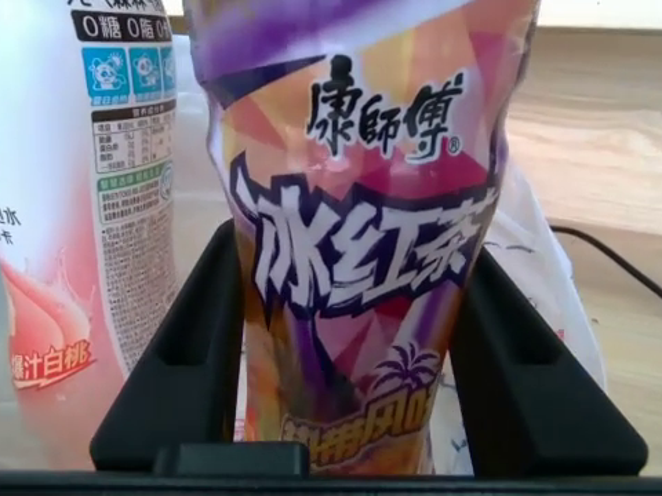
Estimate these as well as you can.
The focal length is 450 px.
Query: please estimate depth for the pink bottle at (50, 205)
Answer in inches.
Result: ~4.7 in
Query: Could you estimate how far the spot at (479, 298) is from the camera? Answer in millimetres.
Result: ~98 mm
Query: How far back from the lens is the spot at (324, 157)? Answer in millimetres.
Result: ~68 mm
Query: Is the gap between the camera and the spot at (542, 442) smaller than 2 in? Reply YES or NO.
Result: NO
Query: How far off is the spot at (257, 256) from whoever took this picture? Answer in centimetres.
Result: ~8.5 cm
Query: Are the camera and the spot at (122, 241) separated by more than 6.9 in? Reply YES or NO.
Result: NO
